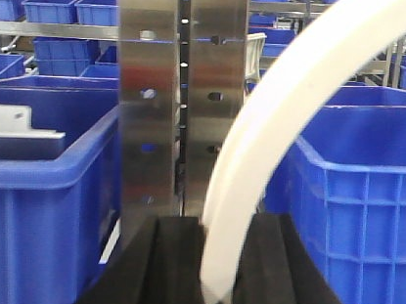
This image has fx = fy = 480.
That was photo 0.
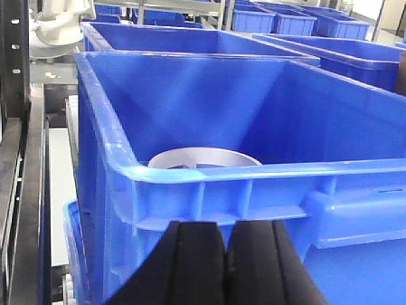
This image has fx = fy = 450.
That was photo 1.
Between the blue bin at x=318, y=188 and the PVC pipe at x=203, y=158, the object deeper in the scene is the PVC pipe.
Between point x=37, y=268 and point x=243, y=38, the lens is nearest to point x=37, y=268.
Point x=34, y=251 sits 16.5in from the camera.
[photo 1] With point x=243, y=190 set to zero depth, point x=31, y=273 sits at 5.7in.
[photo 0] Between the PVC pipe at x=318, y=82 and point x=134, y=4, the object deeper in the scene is point x=134, y=4.
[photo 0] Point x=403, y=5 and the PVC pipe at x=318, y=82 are 0.8in apart.
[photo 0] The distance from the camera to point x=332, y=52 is 3.6in.
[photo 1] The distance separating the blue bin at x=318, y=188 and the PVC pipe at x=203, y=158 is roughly 15.8in.
